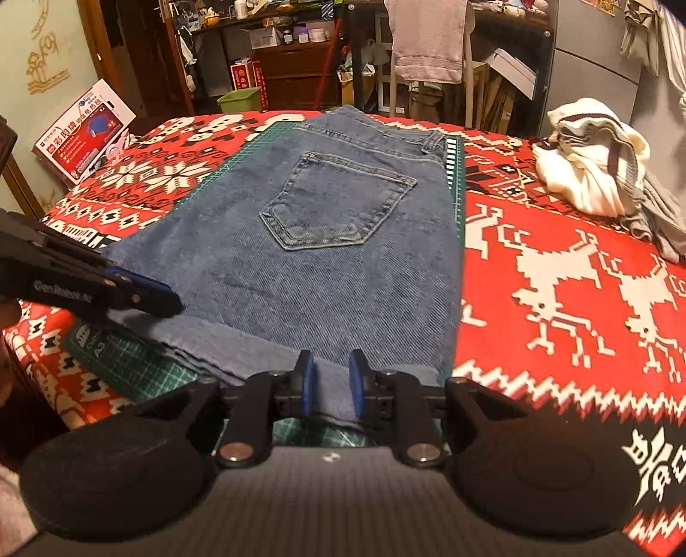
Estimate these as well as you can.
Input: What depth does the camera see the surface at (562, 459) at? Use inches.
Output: 1.7 in
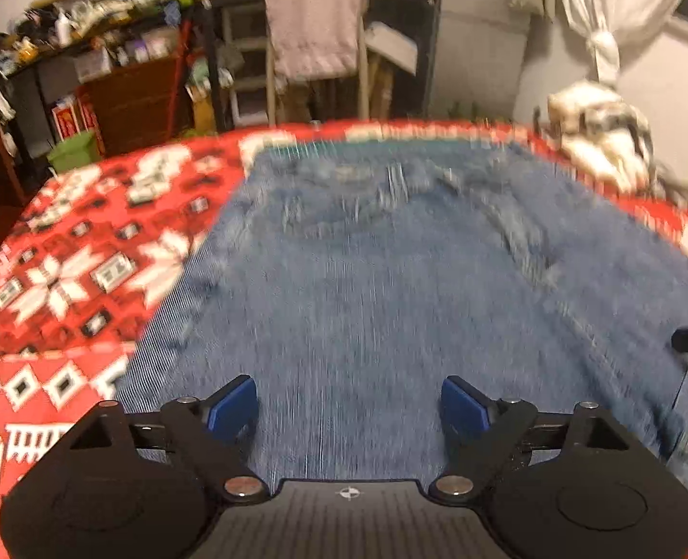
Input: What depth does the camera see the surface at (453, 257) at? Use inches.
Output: 9.2 in
